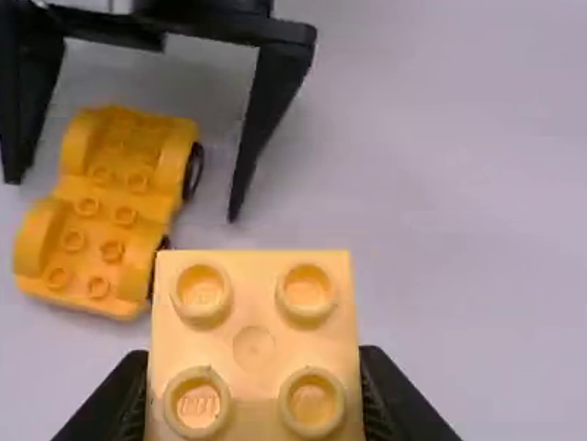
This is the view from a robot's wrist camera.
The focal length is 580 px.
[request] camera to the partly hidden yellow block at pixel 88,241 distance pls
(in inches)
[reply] Along the camera's viewing axis, the partly hidden yellow block at pixel 88,241 is 9.2 in out.
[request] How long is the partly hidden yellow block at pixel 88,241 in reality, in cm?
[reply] The estimate for the length of the partly hidden yellow block at pixel 88,241 is 9.0 cm.
